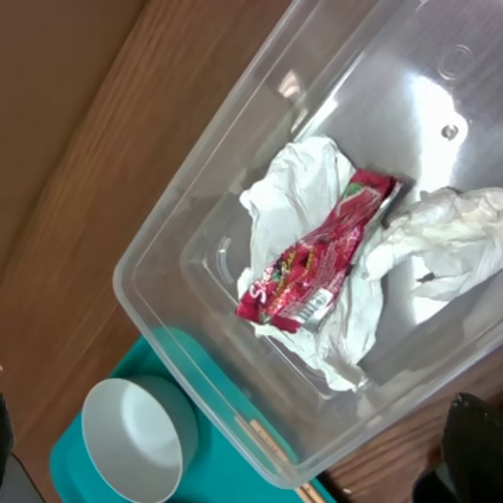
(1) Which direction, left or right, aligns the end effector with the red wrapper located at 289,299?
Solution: right
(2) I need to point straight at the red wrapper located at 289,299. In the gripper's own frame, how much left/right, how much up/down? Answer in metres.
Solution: 0.043 right, then 0.088 down
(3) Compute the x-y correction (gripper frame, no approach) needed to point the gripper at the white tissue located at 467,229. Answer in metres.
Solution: 0.144 right, then 0.031 down
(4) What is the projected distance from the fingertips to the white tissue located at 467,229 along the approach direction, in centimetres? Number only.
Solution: 18.1
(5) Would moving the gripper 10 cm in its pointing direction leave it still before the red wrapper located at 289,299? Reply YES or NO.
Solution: YES
